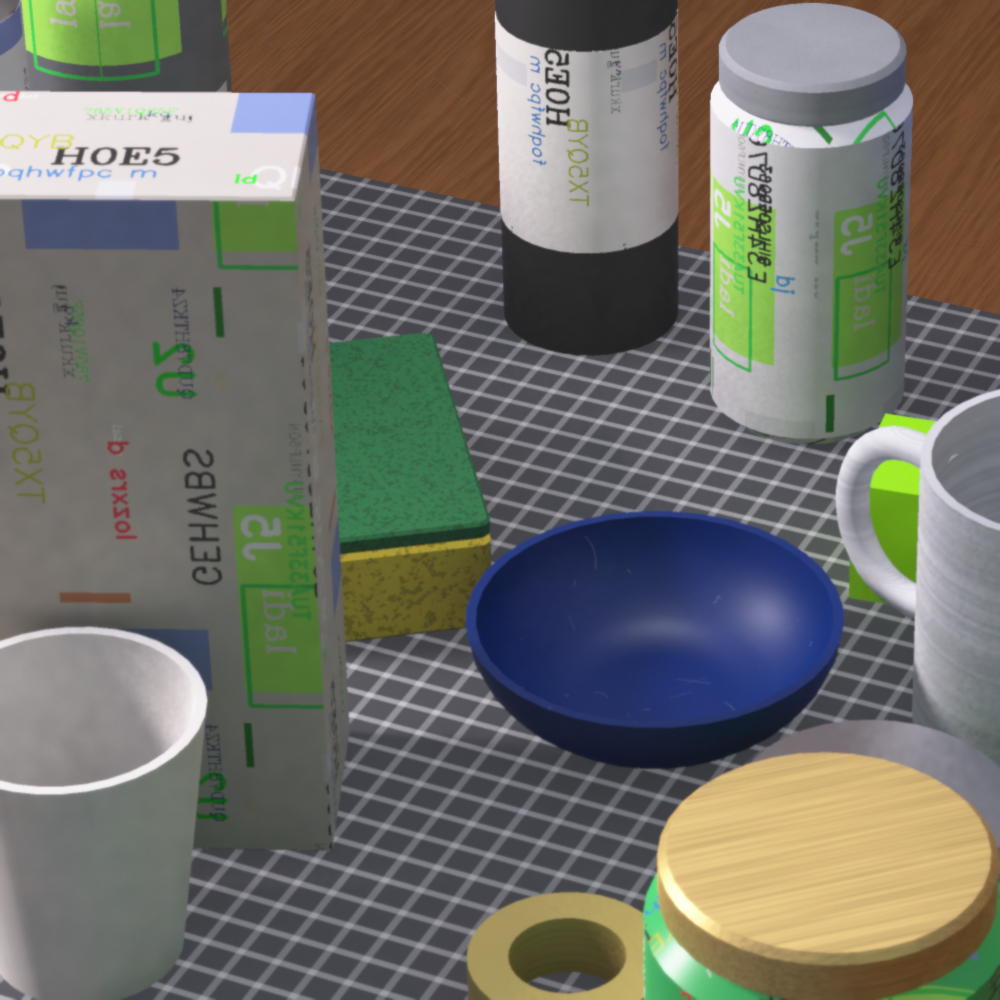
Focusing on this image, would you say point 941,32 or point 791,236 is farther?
point 941,32

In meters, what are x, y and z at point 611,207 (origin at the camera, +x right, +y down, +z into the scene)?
(0.037, -0.097, 1.443)

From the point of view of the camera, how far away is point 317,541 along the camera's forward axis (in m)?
1.20

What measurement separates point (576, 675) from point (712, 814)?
27.7 cm

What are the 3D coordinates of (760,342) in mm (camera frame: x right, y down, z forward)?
(84, -51, 1402)

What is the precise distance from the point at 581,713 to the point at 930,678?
104 millimetres

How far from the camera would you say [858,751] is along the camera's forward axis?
1.23m

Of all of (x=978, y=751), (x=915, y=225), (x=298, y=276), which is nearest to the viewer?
(x=298, y=276)

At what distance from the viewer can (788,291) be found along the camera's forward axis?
1.39 metres

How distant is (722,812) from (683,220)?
192.1cm

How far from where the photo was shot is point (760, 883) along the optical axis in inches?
40.00

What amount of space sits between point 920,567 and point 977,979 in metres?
0.26

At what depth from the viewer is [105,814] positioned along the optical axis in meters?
1.15

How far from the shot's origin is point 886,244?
138.8 cm

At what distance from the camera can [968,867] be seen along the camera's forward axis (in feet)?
3.34

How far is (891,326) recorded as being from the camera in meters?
1.41

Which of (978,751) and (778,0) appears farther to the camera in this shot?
(778,0)
